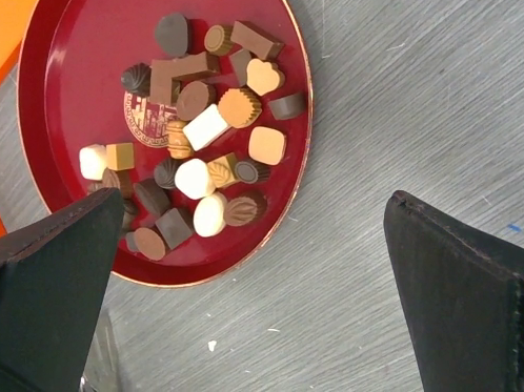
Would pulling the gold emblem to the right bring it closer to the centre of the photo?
Yes

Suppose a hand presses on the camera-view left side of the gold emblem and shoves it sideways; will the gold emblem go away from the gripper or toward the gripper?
Toward the gripper

